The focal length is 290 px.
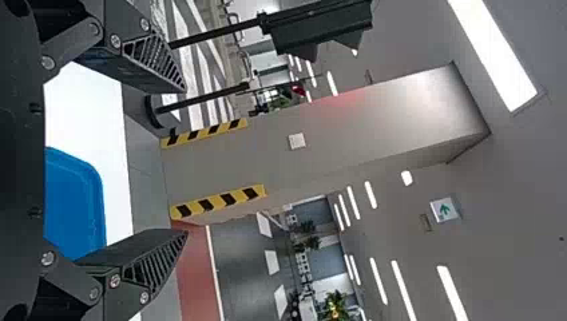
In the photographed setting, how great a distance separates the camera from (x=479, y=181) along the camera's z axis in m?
2.638

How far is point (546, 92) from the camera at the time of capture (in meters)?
1.783

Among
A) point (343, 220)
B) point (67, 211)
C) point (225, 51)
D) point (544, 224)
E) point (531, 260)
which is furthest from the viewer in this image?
point (343, 220)

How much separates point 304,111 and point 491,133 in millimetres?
1527

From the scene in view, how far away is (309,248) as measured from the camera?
9.889 meters

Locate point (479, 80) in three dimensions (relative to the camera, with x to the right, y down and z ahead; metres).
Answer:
(1.523, -0.624, 2.292)

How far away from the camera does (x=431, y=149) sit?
243.0cm

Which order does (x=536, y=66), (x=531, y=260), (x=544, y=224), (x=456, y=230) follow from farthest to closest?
(x=456, y=230), (x=531, y=260), (x=544, y=224), (x=536, y=66)

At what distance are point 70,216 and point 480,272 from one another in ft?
12.173

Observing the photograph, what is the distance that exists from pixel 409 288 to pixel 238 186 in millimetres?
4836

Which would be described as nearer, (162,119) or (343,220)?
(162,119)

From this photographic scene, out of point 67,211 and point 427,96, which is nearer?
point 67,211

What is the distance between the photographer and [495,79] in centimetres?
209.3

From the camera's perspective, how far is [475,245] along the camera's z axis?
117.51 inches

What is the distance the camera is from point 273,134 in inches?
98.14

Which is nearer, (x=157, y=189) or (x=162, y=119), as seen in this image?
(x=157, y=189)

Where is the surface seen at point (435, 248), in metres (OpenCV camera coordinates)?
(2.030, 1.227, 3.980)

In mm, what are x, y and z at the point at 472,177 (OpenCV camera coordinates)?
(1735, 169, 2709)

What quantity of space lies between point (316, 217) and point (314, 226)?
312 millimetres

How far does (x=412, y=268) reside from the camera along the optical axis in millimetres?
5104

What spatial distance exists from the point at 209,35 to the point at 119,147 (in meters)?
1.615

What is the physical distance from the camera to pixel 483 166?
2.529m

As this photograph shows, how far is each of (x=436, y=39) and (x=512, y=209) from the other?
1624 mm
